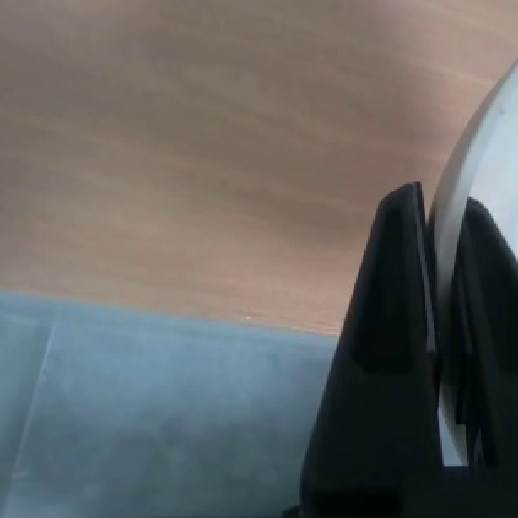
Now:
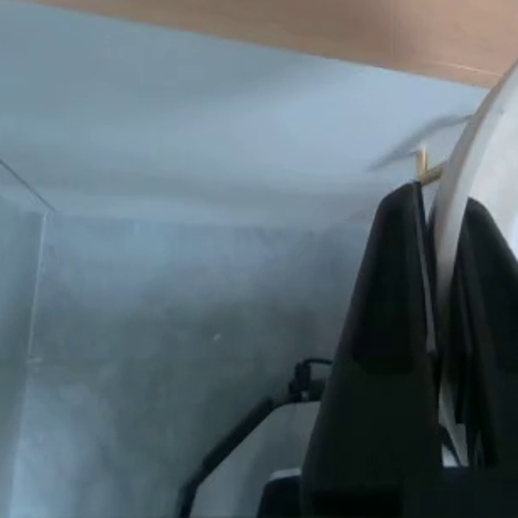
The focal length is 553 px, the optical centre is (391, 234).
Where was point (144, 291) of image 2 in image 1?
[142, 405]
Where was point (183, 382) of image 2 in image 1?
[170, 504]
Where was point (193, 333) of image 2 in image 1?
[186, 452]
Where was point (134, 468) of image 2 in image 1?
out of view
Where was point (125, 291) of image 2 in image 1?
[123, 404]
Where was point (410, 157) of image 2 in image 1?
hidden
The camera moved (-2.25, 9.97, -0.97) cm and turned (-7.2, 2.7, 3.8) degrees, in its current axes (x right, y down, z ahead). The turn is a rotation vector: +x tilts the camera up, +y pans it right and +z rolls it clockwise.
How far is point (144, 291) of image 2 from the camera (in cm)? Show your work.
Same point in image 1: (142, 405)
Lens distortion: small
Corrected for the turn = (142, 405) rotated by (7.2, -2.7, -3.8) degrees = (128, 351)
Disparity in y = 351 - 291 = 60 px
Pixels from centre = 351 - 234 = 117 px
Depth = (focal length × move down - pixels from centre × move ahead) / disparity = (553 × 9.97 - 117 × (-0.97)) / 60 = (5513.41 - (-113.49)) / 60 = 5626.9 / 60 = 93.8 cm
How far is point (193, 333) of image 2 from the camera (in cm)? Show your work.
Same point in image 1: (186, 452)
Lens distortion: small
Corrected for the turn = (186, 452) rotated by (7.2, -2.7, -3.8) degrees = (178, 392)
Disparity in y = 392 - 333 = 59 px
Pixels from centre = 392 - 234 = 158 px
Depth = (focal length × move down - pixels from centre × move ahead) / disparity = (553 × 9.97 - 158 × (-0.97)) / 59 = (5513.41 - (-153.26)) / 59 = 5666.67 / 59 = 96.0 cm
